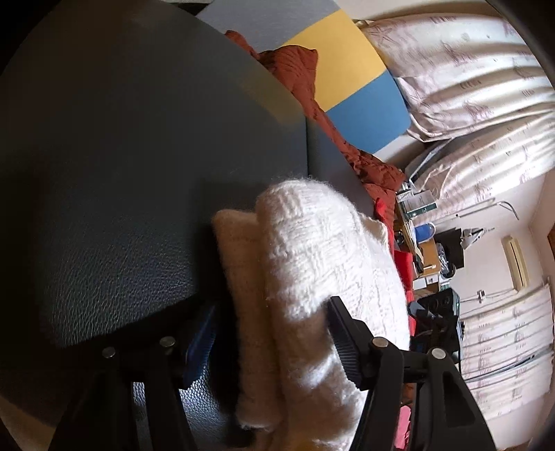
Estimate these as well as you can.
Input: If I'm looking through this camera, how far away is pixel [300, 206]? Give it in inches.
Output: 5.0
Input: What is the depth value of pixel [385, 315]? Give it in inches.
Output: 5.7
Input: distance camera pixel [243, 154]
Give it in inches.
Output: 7.7
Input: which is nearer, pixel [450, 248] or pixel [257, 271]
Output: pixel [257, 271]
